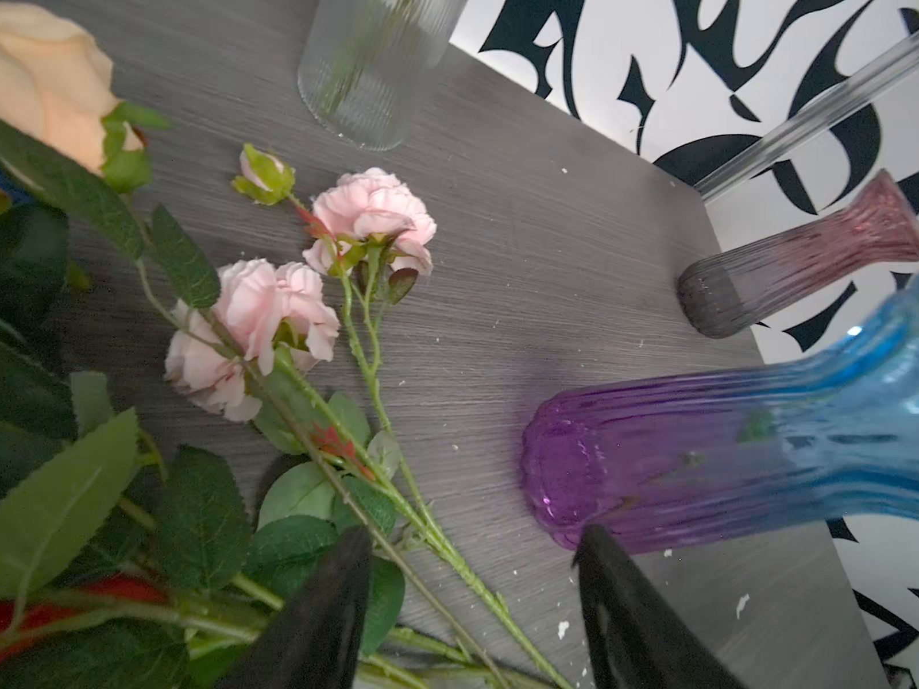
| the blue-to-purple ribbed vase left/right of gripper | right |
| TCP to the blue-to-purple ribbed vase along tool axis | 1.9 in |
